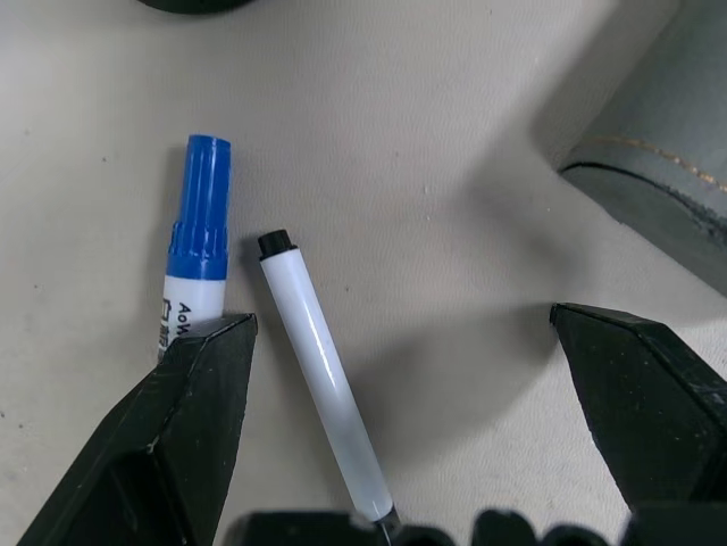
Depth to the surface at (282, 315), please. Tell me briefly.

It's about 10.8 centimeters away.

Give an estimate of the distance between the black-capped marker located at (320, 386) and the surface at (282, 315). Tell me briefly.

It's about 1.9 centimeters.

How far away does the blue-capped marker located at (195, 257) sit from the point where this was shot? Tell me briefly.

Estimated at 10.1 centimeters.

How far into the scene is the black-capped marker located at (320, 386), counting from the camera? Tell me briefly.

Looks like 10.6 centimeters.

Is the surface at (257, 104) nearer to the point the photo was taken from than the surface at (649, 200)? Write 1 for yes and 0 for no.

0

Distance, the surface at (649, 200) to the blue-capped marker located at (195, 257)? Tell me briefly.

They're about 9.6 centimeters apart.

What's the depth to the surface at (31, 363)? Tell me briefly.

Around 11.9 centimeters.

